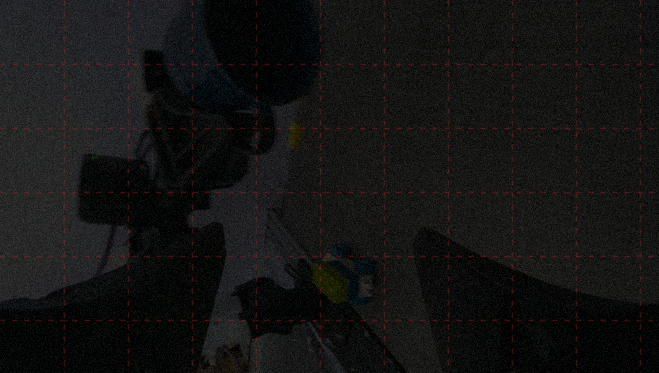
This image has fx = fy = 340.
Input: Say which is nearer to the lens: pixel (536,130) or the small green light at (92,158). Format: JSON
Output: {"result": "pixel (536,130)"}
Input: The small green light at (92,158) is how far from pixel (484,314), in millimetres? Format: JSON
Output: {"result_mm": 368}
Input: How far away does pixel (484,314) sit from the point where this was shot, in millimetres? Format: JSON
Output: {"result_mm": 84}
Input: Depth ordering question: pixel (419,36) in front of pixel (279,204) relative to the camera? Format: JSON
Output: {"result": true}
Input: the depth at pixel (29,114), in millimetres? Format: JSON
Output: {"result_mm": 561}
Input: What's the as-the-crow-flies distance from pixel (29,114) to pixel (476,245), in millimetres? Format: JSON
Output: {"result_mm": 712}
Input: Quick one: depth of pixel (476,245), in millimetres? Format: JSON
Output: {"result_mm": 327}
